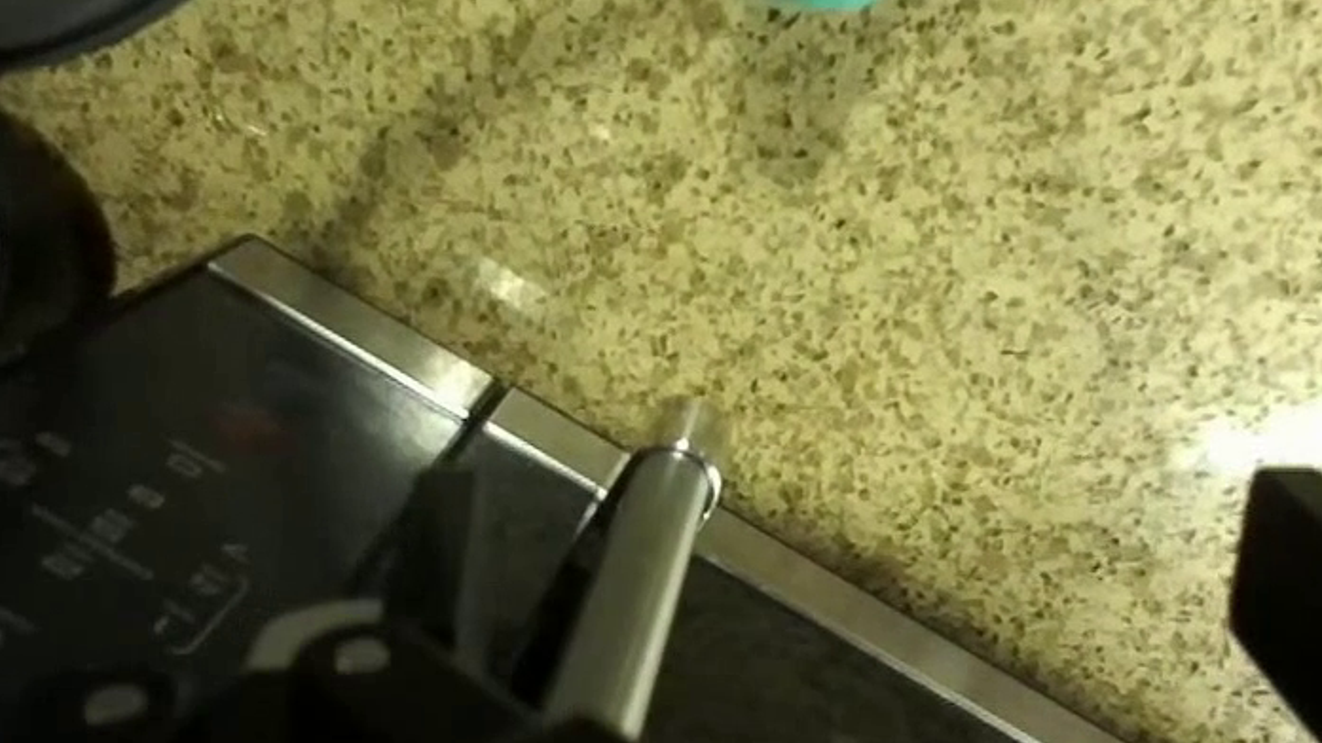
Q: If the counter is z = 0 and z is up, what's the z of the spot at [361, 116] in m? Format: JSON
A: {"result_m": 0.000}
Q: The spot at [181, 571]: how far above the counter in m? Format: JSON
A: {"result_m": 0.154}
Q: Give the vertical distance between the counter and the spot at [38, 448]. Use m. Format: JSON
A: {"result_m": 0.144}
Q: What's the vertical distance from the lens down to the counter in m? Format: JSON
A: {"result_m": 0.347}
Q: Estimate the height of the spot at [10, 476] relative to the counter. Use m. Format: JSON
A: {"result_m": 0.155}
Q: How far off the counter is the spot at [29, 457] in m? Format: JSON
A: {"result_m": 0.148}
